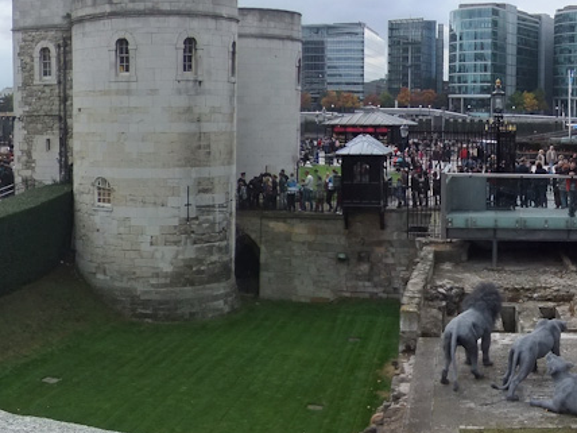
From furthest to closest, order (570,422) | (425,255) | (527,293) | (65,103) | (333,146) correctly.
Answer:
(333,146) → (65,103) → (425,255) → (527,293) → (570,422)

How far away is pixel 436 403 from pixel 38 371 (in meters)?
12.0

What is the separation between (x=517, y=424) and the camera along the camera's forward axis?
13.2 m

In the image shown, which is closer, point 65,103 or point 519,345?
point 519,345

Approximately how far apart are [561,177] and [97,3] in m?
12.2

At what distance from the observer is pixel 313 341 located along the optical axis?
2805 cm

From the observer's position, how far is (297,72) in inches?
1601

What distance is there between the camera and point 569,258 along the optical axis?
1043 inches

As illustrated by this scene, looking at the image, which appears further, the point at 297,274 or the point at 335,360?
the point at 297,274

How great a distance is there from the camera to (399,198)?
1307 inches

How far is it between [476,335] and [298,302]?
1800cm

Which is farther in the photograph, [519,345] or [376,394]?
[376,394]

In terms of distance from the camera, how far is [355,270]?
33.1 metres

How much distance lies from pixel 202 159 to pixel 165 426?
33.6ft

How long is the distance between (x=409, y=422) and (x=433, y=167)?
1133 inches

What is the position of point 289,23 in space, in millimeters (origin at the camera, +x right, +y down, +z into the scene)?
(0, -6706, 39523)

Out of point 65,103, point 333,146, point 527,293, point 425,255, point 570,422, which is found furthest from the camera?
point 333,146

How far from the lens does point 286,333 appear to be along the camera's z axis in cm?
2890

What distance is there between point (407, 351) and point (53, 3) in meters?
17.8

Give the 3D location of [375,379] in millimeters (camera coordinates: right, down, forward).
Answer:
(1819, 3456, 24294)

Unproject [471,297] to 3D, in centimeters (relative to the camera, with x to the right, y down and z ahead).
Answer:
(250, 111, 1594)

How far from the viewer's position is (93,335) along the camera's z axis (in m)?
27.2

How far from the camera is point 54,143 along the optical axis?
3336cm
